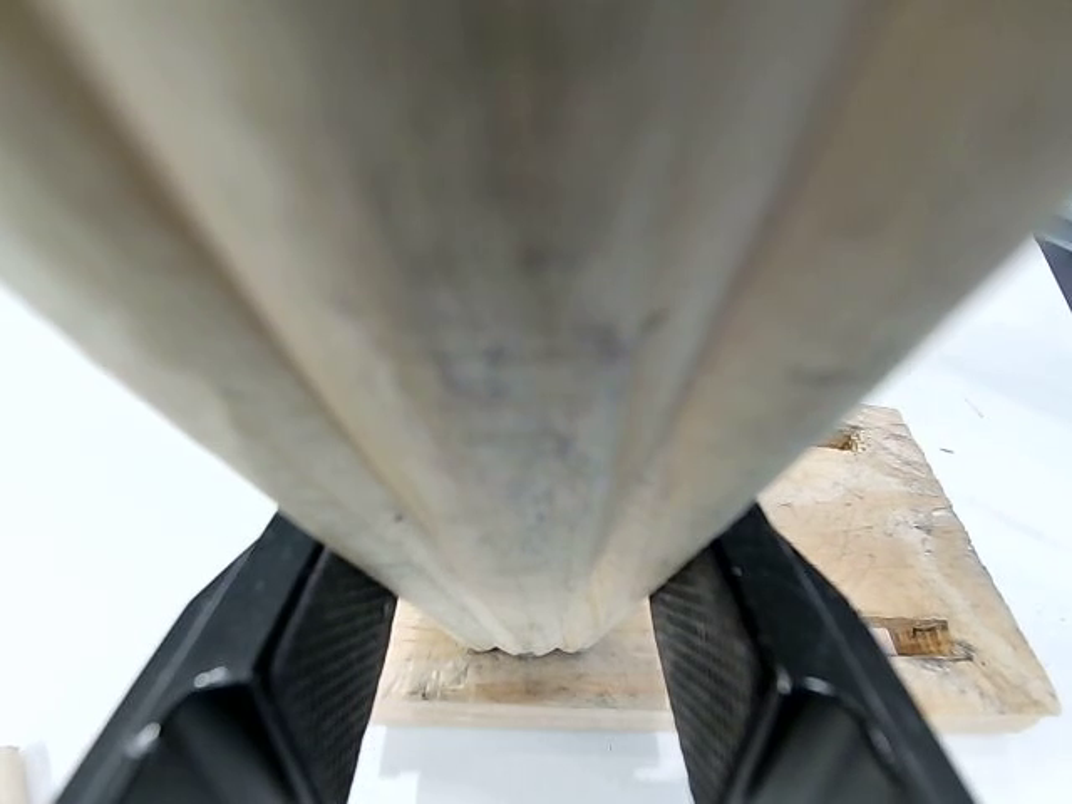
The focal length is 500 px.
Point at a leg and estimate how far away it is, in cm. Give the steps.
Pixel: (503, 335)
Endpoints: (56, 326), (935, 326)
Span in the image = 935 - 56 = 879 px
Actual span ≈ 6.5 cm
Depth = focal length · actual span / span in the image = 500 · 6.5 / 879 = 3.7 cm
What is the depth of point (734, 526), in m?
0.065
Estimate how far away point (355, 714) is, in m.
0.071
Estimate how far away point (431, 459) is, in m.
0.049
